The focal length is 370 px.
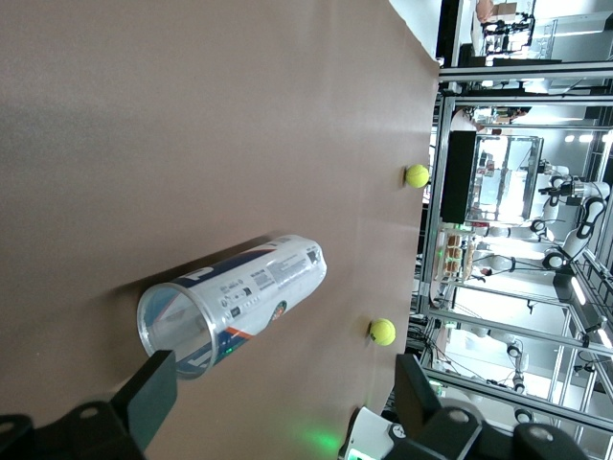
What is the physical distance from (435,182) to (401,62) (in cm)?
122.2

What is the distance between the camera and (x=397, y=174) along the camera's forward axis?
99.5 cm

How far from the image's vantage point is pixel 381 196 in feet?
2.899

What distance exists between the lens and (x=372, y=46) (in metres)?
0.677

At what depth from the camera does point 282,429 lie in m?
0.561

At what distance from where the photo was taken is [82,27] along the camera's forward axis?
0.219 metres

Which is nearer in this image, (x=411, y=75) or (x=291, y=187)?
(x=291, y=187)

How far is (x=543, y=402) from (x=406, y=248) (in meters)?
0.832

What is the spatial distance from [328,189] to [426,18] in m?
0.808

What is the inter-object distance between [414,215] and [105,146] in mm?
1200

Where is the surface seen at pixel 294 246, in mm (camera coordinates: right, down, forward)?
(-16, 14, 400)

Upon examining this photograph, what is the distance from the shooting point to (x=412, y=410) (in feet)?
0.409

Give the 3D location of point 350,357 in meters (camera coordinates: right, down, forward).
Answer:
(0.092, 0.281, 0.841)

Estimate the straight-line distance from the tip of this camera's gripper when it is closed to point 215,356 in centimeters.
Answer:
13.2

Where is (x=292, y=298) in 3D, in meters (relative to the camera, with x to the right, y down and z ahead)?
(-0.017, 0.064, 0.370)

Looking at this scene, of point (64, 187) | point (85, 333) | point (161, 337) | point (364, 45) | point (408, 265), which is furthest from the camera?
point (408, 265)

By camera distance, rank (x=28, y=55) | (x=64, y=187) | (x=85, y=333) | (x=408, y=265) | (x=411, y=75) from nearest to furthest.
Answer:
(x=28, y=55)
(x=64, y=187)
(x=85, y=333)
(x=411, y=75)
(x=408, y=265)

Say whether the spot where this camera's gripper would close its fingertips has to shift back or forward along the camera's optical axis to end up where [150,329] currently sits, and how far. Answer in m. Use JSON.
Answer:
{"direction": "forward", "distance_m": 0.121}

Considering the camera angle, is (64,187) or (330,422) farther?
(330,422)

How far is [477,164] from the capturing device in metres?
2.026

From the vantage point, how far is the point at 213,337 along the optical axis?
0.886ft

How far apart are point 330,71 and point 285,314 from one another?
0.354 m

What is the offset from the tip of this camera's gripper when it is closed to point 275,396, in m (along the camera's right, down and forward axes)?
(-0.038, 0.168, 0.360)

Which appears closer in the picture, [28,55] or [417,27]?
[28,55]

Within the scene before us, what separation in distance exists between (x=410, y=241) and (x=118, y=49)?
3.942ft

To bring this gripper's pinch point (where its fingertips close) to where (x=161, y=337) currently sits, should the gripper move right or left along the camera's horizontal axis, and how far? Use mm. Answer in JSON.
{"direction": "left", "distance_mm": 105}

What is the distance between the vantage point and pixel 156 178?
28.5 cm
